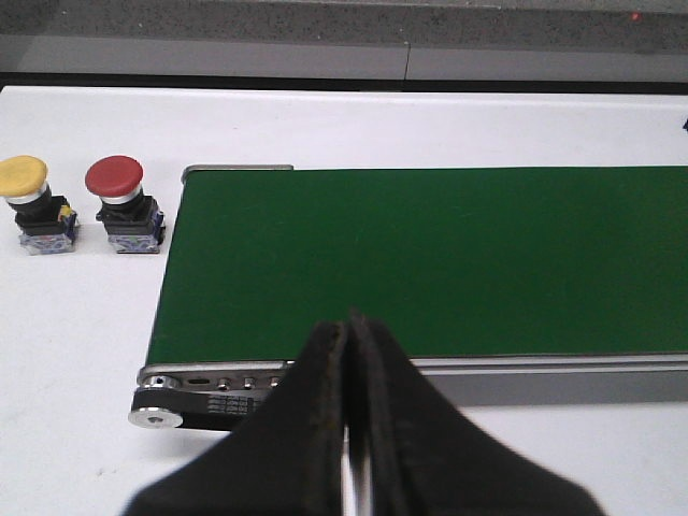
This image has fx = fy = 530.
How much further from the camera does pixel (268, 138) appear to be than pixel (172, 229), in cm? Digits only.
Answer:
7.2
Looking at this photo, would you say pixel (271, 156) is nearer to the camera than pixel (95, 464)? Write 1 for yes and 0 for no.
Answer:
0
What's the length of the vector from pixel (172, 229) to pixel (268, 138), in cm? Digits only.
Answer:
13.3
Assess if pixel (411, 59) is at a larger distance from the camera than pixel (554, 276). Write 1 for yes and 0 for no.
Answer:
1
